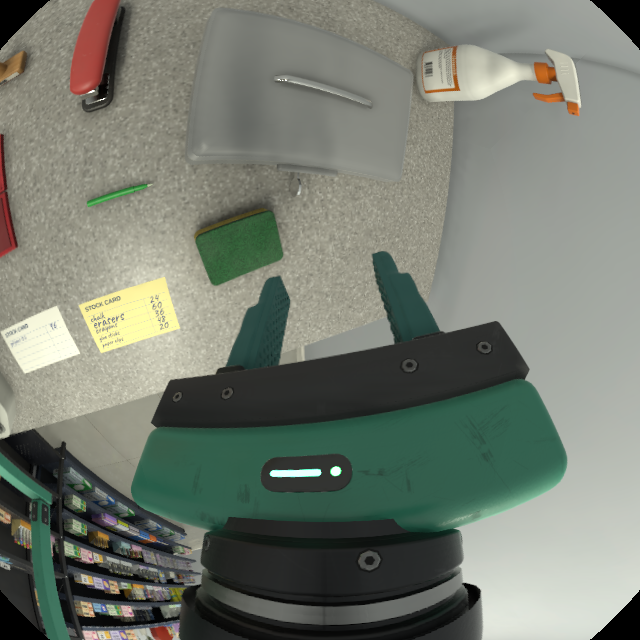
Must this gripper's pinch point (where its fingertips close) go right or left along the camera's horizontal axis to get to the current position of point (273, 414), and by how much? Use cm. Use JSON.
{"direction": "left", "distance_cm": 1.7}

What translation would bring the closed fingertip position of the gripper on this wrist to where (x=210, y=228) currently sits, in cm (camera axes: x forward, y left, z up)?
(9.8, 12.6, 7.6)

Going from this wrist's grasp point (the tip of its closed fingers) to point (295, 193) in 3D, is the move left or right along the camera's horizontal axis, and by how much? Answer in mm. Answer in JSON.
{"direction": "left", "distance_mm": 33}

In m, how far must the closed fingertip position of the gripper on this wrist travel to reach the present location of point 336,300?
0.276

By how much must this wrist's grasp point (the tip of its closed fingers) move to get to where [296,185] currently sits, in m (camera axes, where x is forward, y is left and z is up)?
(0.106, 0.032, 0.126)

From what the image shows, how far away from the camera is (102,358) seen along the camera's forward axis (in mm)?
256

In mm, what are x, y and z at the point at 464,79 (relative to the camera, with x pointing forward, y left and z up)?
(202, -211, 351)

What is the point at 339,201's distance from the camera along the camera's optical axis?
1.095 ft

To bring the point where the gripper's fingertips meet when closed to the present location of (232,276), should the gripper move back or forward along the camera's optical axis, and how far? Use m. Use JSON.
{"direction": "forward", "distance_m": 0.129}

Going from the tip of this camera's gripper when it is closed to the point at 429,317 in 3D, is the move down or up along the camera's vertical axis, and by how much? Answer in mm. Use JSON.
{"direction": "down", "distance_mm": 24}

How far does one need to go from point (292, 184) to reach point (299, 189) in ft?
0.062

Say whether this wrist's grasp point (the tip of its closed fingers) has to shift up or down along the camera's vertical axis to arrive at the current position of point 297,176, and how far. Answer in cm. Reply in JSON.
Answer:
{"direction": "up", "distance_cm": 13.6}

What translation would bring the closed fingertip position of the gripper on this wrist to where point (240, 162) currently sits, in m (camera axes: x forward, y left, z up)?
(0.044, 0.079, 0.121)

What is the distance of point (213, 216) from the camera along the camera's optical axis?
26.1cm

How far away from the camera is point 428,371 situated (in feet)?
0.181

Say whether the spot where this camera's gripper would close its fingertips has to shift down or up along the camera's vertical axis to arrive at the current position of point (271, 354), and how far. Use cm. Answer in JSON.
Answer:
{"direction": "down", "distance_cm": 4.1}

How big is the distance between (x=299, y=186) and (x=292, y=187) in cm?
1.7

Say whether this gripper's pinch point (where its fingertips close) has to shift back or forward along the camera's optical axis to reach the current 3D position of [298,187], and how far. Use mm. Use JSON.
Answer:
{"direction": "forward", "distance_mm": 103}

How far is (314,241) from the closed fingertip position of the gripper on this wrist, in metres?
0.216

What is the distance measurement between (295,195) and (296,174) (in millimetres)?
25
